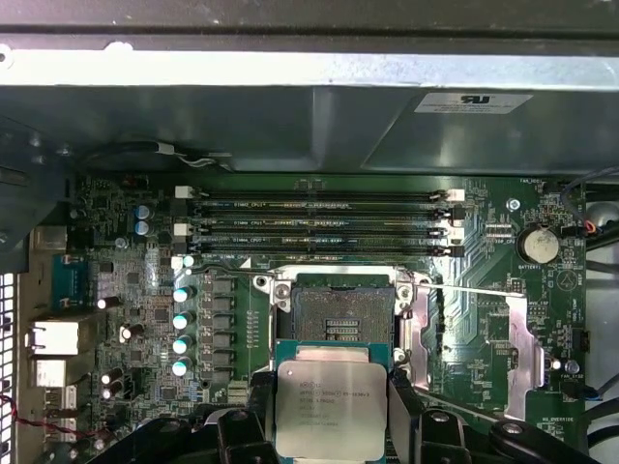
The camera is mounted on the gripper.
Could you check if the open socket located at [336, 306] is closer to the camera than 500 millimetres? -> Yes
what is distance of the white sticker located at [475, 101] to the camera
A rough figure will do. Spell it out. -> One hundred eleven millimetres
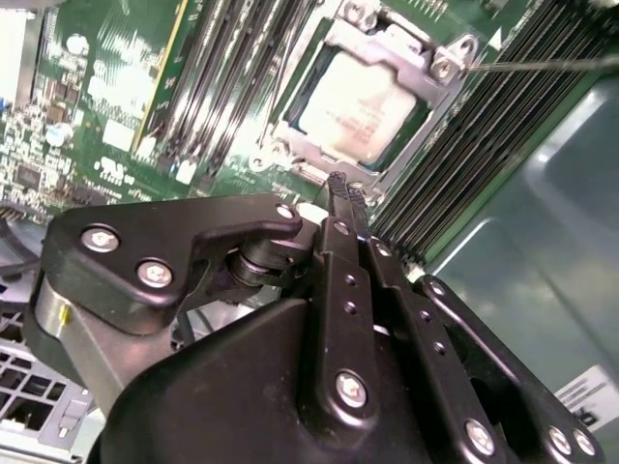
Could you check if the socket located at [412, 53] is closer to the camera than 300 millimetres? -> Yes
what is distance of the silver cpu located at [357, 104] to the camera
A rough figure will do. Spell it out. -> One hundred seventy-three millimetres
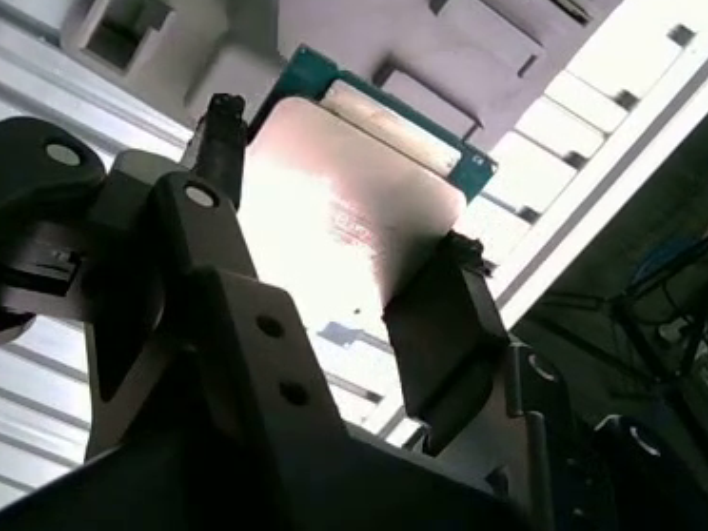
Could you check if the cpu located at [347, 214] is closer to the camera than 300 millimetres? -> Yes
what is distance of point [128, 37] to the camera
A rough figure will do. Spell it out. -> Three hundred forty-four millimetres
